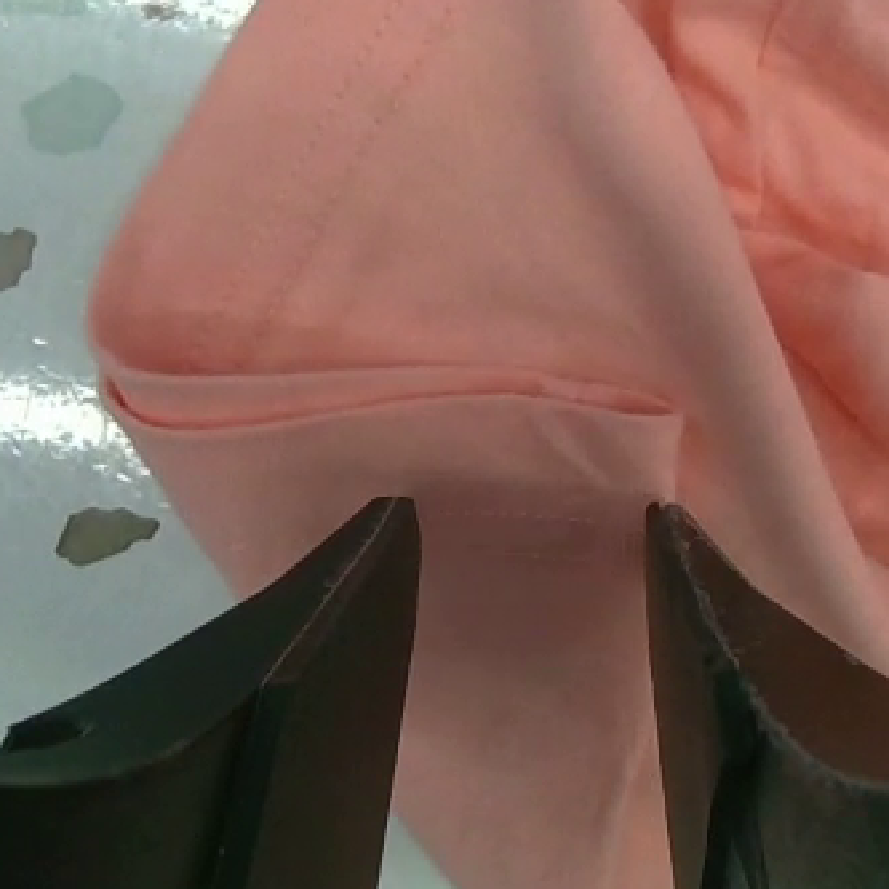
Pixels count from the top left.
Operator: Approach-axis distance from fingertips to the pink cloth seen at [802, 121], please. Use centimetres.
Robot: Around 4.8 cm.
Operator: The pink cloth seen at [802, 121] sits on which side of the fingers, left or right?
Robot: Right.
